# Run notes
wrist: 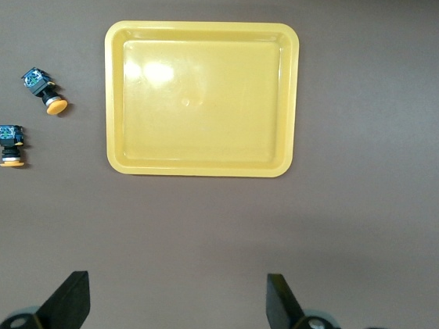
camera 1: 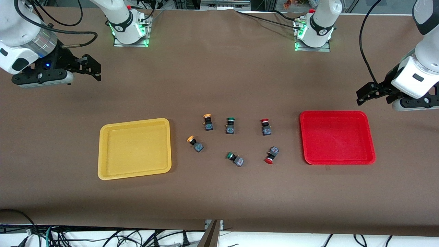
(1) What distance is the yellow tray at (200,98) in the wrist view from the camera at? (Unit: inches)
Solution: Approximately 22 inches.
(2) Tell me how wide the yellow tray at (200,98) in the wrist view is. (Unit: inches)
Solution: Approximately 13 inches.
